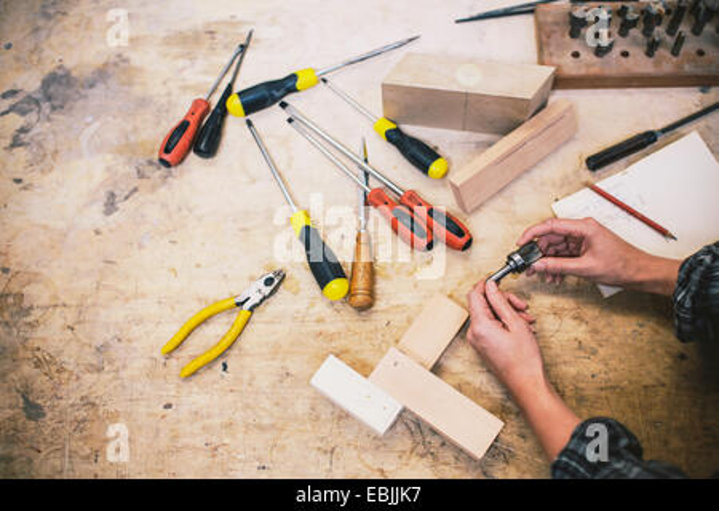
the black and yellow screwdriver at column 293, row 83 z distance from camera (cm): 75
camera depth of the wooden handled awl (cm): 64
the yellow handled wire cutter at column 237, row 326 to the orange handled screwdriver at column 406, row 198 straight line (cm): 23
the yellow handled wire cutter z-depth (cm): 64
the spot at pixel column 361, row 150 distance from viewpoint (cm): 72
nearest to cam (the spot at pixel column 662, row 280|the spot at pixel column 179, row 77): spot at pixel column 662, row 280
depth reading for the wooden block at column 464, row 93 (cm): 66
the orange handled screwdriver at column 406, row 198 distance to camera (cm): 66
